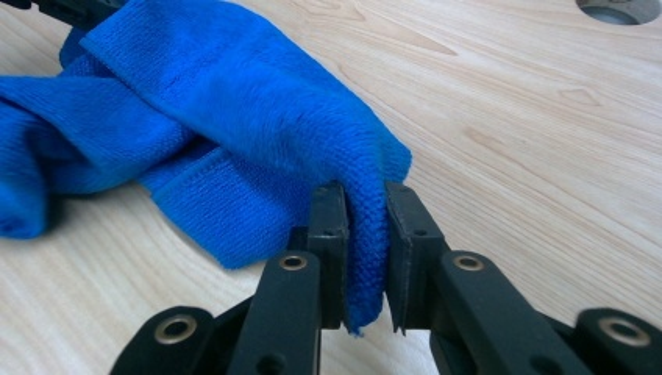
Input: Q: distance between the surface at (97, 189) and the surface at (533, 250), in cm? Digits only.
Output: 20.8
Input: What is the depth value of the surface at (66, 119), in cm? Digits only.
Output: 14.2
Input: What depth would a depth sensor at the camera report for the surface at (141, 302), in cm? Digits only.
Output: 15.1
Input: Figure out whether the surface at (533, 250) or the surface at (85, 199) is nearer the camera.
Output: surface at (533, 250)
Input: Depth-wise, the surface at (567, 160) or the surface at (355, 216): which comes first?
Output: surface at (355, 216)
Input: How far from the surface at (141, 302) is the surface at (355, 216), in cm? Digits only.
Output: 11.6
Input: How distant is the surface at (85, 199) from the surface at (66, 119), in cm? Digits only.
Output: 5.9
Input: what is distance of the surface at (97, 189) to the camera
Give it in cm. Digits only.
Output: 17.0
